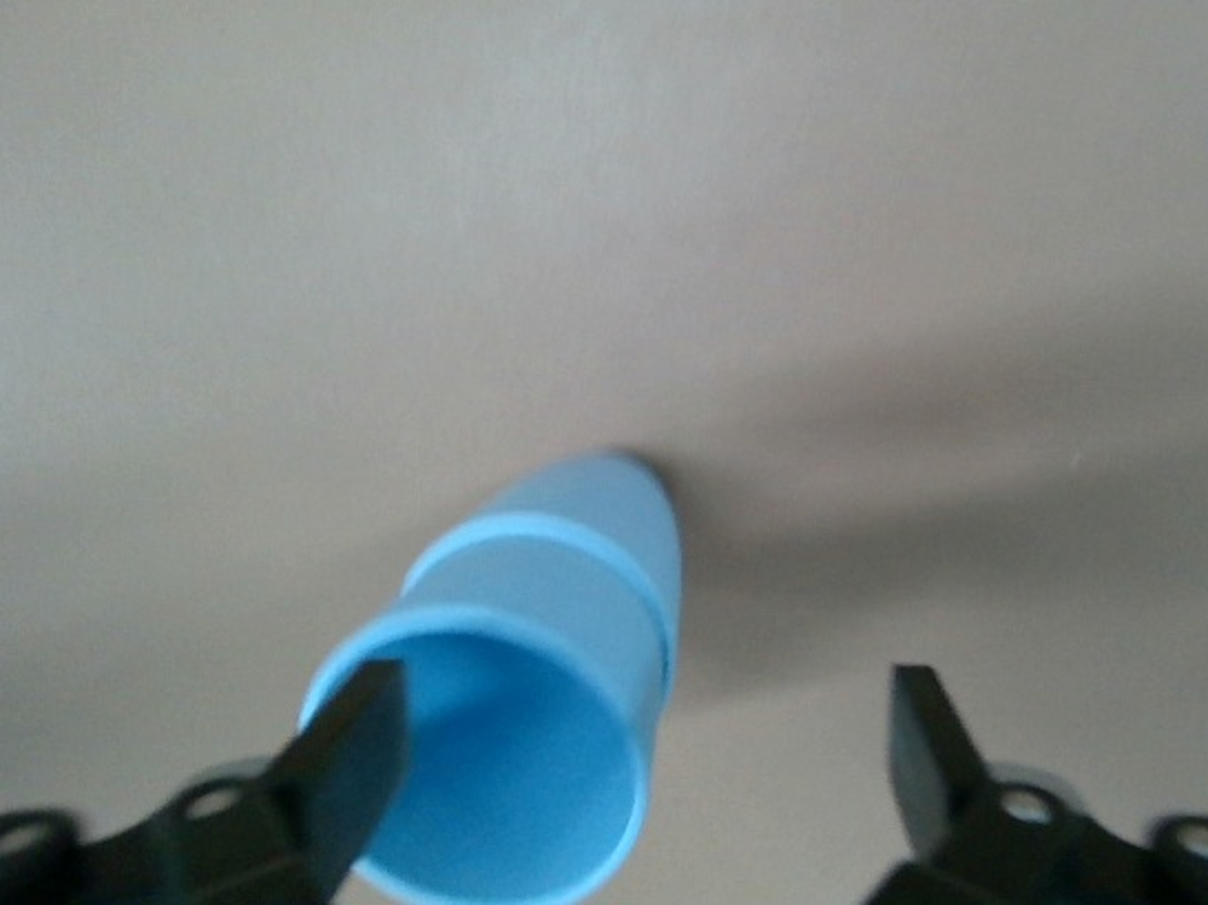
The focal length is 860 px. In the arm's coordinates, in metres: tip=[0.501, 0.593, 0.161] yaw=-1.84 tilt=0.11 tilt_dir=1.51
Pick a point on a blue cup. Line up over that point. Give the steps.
Blue cup: pixel (534, 622)
Where the gripper would land: (728, 473)
Offset right in the image ~ -0.026 m
Offset up in the image ~ 0.009 m, ignoring height (the point only appears below the landing spot because of the viewpoint)
Image right, in the arm's axes = (cos(yaw), sin(yaw)) = (cos(-1.84), sin(-1.84)) = (-0.266, -0.964)
Image up, in the arm's axes = (-sin(yaw), cos(yaw)) = (0.964, -0.266)
Move = offset right * image right + offset up * image up = -0.026 * (-0.266, -0.964) + 0.009 * (0.964, -0.266) = (0.016, 0.023) m
Goal = tip + move = (0.501, 0.593) + (0.016, 0.023) = (0.517, 0.616) m
Length of the move = sqrt(0.016**2 + 0.023**2) = 0.028 m
Lined up before the move (within 0.02 m)? 0.028 >= 0.02, so no
